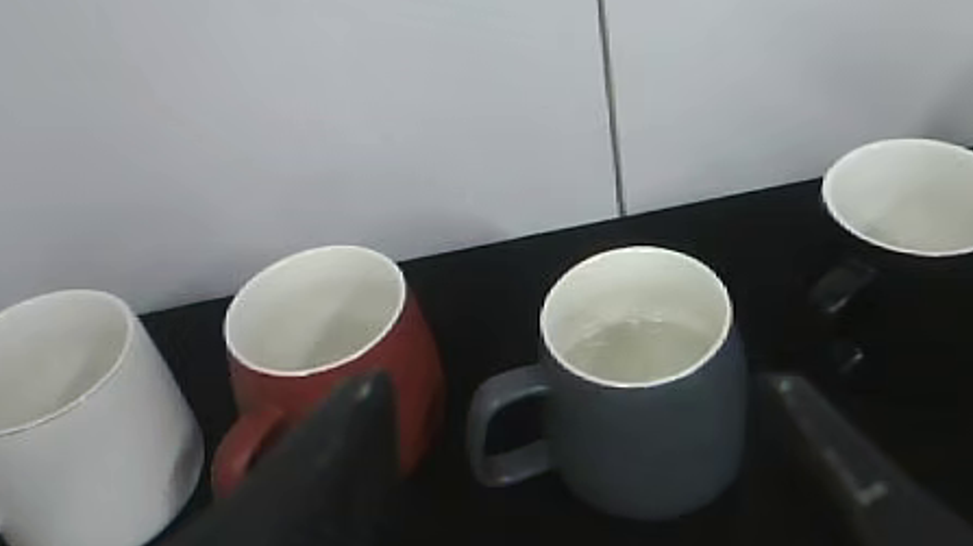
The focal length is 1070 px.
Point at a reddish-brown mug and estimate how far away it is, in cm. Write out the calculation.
Location: (329, 316)
Edges: (231, 376), (436, 350)
Span in the image = √((436 - 231)² + (376 - 350)²) = 207 px
Actual span ≈ 8.9 cm
Distance from the camera = focal length · actual span / span in the image = 1070 · 8.9 / 207 = 46.0 cm
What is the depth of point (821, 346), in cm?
48.8
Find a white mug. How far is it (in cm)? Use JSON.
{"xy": [68, 425], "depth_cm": 43.3}
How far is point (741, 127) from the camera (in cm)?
60.9
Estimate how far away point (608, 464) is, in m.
0.43
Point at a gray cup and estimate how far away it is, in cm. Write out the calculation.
Location: (667, 355)
Edges: (589, 502), (648, 248)
Span in the image = √((648 - 589)² + (502 - 248)²) = 261 px
Actual span ≈ 11.0 cm
Distance from the camera = focal length · actual span / span in the image = 1070 · 11.0 / 261 = 45.1 cm
